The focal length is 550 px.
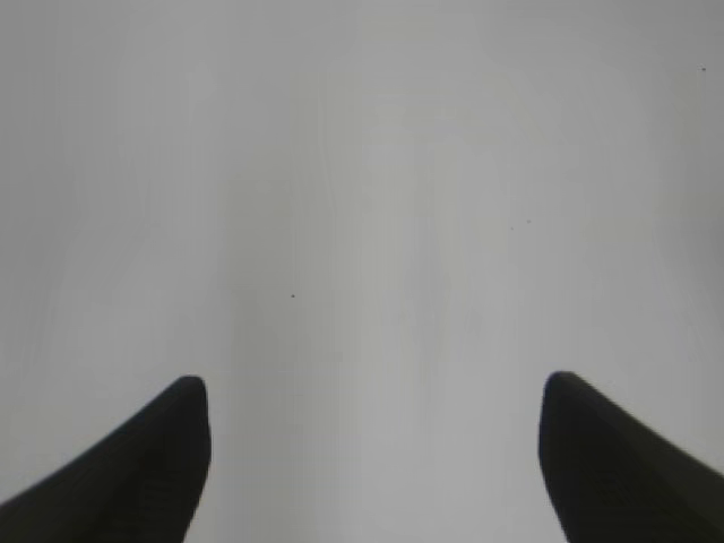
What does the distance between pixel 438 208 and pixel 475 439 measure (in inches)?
5.57

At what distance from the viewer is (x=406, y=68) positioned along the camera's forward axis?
0.356 meters

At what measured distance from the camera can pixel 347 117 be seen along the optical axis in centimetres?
35.5

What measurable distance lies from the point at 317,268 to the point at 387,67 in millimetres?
136

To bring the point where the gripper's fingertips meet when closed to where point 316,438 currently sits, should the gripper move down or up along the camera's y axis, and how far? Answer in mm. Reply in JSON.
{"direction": "down", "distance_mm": 77}

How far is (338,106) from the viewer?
0.356 meters

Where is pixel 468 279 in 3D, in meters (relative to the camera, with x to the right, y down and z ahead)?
(0.066, 0.017, 0.343)

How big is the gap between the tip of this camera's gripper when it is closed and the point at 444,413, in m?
0.230

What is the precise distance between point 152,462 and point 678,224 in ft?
1.108

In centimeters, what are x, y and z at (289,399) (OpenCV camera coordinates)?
(-4.5, 9.0, 34.3)

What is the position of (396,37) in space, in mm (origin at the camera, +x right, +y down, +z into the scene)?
(22, -138, 358)

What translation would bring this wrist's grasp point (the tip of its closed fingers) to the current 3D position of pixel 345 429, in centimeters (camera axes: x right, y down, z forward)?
(-1.3, 7.2, 21.9)

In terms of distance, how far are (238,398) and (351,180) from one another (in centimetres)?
15.3

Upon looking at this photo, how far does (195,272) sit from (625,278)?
0.264m

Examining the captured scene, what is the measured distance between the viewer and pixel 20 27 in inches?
14.65

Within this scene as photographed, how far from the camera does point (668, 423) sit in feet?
1.080

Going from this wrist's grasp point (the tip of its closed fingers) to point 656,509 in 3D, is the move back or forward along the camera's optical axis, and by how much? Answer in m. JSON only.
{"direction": "back", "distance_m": 0.043}

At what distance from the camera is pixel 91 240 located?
35.8 centimetres

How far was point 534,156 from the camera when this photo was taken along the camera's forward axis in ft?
1.138

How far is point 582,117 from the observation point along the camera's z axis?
0.347 meters

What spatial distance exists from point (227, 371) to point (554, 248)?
0.215 m

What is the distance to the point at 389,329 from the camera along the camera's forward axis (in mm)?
343
